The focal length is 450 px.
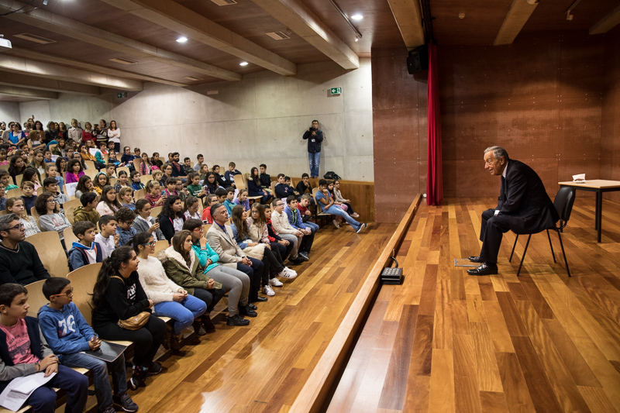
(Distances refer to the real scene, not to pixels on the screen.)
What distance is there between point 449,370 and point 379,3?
447 cm

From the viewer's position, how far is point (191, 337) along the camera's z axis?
357cm

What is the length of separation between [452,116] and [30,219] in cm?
592

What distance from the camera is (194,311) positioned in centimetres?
341

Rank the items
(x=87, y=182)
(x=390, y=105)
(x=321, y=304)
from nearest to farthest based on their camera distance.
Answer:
(x=321, y=304), (x=87, y=182), (x=390, y=105)

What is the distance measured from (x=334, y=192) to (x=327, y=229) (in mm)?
791

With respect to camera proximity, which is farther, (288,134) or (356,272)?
(288,134)

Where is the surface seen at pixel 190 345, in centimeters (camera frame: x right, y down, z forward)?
(-91, 106, 343)

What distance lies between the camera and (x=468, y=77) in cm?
703

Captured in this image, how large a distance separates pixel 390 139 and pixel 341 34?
189 cm

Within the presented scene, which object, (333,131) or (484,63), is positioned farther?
(333,131)

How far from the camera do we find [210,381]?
113 inches

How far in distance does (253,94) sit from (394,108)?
4.02 metres

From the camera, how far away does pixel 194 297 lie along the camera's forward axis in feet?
11.4

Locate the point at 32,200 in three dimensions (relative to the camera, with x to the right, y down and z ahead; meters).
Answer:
(-2.92, -0.07, 4.76)

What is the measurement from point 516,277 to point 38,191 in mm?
5087

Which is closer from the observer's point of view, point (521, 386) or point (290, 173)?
point (521, 386)

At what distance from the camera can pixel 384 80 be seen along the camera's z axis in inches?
298

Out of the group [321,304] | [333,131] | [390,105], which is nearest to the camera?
[321,304]

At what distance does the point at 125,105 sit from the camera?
457 inches

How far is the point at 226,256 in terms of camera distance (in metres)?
4.16

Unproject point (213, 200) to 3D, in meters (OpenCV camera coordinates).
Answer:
(-1.13, -0.07, 5.31)

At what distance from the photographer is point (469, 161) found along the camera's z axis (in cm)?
720
